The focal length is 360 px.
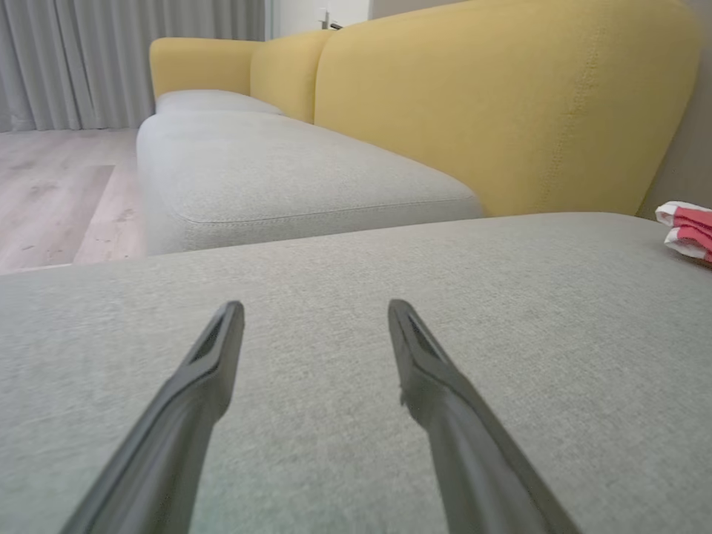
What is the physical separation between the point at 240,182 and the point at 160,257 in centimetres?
27.7

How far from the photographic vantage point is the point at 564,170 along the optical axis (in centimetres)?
64.2

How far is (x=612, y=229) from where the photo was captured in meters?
0.444

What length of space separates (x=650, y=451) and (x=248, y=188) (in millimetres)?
488

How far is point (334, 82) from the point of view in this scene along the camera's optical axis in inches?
51.66

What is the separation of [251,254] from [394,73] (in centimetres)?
86.9

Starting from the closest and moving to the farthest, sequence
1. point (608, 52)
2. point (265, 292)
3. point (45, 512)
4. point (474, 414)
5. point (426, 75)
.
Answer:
point (474, 414), point (45, 512), point (265, 292), point (608, 52), point (426, 75)

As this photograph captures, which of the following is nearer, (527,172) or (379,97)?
(527,172)

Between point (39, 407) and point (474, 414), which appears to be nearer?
point (474, 414)

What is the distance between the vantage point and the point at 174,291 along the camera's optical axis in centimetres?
21.8

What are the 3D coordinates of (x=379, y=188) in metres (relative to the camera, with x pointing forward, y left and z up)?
(0.596, -0.036, 0.126)

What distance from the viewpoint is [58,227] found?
1125mm

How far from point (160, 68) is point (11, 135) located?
1302 millimetres

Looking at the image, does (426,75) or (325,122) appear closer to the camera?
(426,75)

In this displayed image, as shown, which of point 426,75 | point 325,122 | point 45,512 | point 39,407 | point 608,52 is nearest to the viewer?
point 45,512

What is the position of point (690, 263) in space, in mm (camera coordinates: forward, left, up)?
(353, -304, 3)

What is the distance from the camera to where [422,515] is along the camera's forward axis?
0.375 ft

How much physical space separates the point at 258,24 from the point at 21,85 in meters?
1.929

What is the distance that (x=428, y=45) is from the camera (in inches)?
33.86

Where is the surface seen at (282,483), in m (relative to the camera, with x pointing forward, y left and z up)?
(0.116, 0.024, -0.073)

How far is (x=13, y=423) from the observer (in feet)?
0.390

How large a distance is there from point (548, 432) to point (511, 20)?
2.489 ft

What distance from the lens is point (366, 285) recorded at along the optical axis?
242 mm
